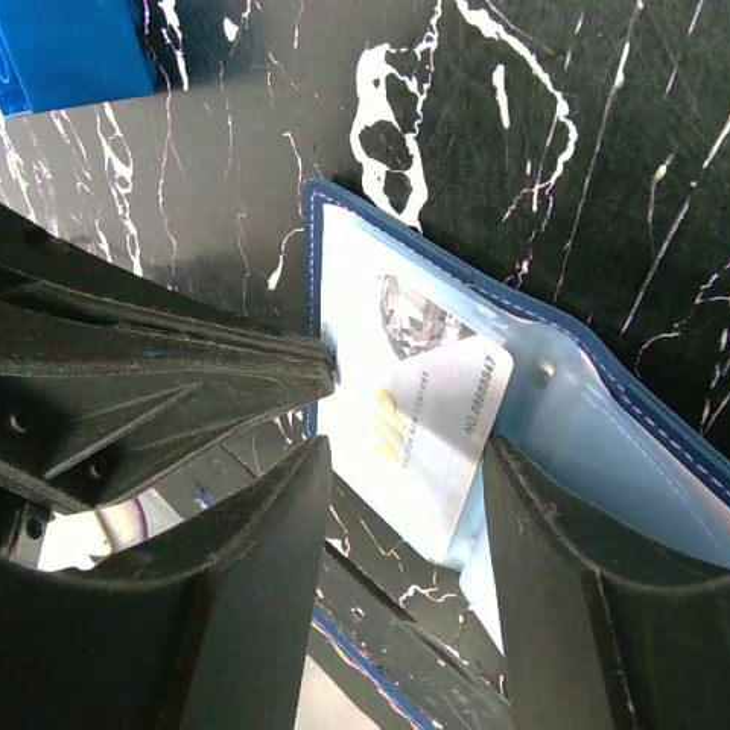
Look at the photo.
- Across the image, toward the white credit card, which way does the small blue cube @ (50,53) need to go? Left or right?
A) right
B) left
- A
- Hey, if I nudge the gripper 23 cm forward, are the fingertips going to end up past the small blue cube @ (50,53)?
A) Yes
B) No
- A
